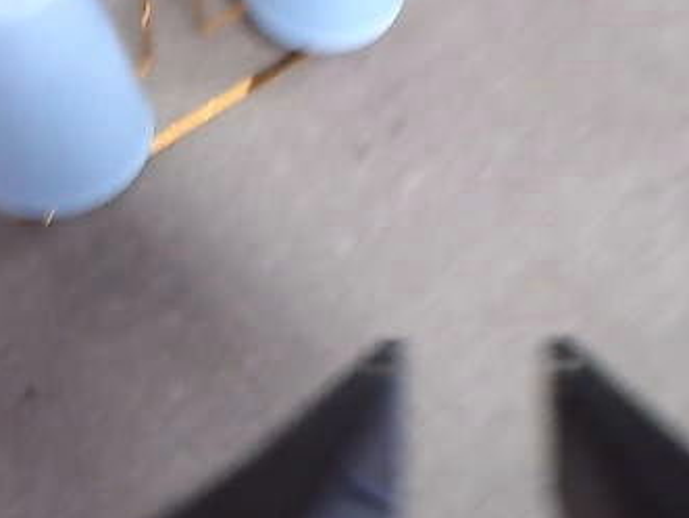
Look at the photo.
Question: Pick the farther one: pixel (452, 304) or pixel (30, 9).
[A] pixel (452, 304)
[B] pixel (30, 9)
Answer: [A]

Question: What is the distance between the camera and pixel (61, 379)?
[A] 70 centimeters
[B] 45 centimeters
[C] 110 centimeters
[D] 29 centimeters
Answer: [B]

Question: Estimate the camera's range to pixel (28, 379).
[A] 28 centimeters
[B] 45 centimeters
Answer: [B]

Question: what depth is pixel (377, 234) at
[A] 49 centimeters
[B] 34 centimeters
[C] 24 centimeters
[D] 16 centimeters
Answer: [A]

Question: Would you say pixel (627, 53) sits under 70 centimeters away from the camera?
[A] No
[B] Yes
Answer: [B]

Question: depth from camera for pixel (198, 502)
[A] 3 centimeters
[B] 5 centimeters
[C] 1 centimeter
[D] 9 centimeters
Answer: [D]

